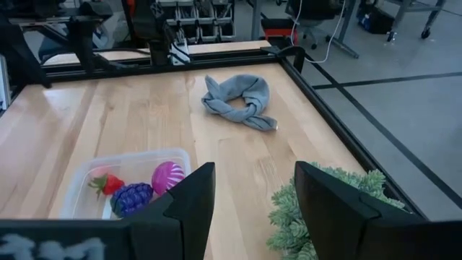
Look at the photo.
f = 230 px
How big is the sideways gap from the hand to the spiky green plant, and which way (centimeters)? Roughly is fine.

That's 5 cm right.

Estimate how much forward motion is left before the fingertips draw level with the small strawberry at <106, 183>. [centimeters] Roughly is fine.

Something like 22 cm.

Side of the small strawberry at <106, 183> with respect to the end effector: left or right?

Should be left.

Is moving up or moving down in the wrist cam view what aims the gripper at the small strawberry at <106, 183>?

Go down to aim at the small strawberry at <106, 183>.

